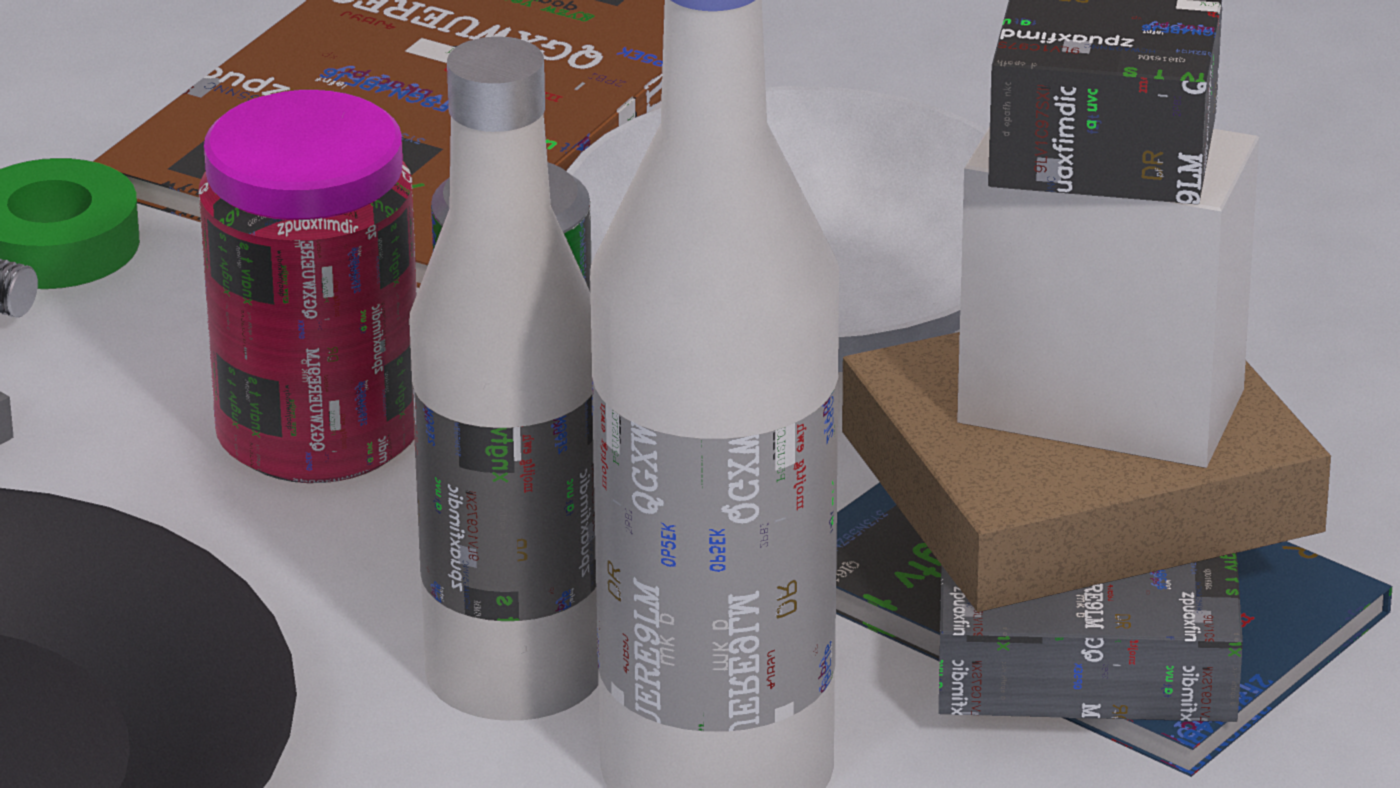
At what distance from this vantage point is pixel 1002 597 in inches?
63.99

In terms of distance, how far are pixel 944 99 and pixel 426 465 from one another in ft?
1.475

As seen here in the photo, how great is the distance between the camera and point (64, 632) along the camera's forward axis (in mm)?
1686

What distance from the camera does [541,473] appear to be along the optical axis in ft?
5.261

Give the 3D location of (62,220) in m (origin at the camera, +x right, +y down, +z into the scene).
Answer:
(-0.244, -0.066, 1.924)

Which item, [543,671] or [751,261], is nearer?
[751,261]

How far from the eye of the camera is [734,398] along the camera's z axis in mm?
1514

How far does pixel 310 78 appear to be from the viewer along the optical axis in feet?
6.542

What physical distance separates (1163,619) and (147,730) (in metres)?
0.332

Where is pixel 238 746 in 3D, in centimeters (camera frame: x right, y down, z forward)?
(-14.8, 11.3, 161.2)

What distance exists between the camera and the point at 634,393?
1523 millimetres

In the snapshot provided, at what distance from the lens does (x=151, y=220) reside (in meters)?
1.926

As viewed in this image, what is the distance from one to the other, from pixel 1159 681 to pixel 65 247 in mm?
483

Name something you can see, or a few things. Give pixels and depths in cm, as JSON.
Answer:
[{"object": "box", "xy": [1105, 97], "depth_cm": 157.1}]

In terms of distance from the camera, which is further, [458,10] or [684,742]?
[458,10]

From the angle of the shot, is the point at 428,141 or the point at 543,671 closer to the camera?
the point at 543,671

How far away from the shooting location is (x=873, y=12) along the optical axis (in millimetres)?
2063

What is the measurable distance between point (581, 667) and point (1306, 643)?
240 mm
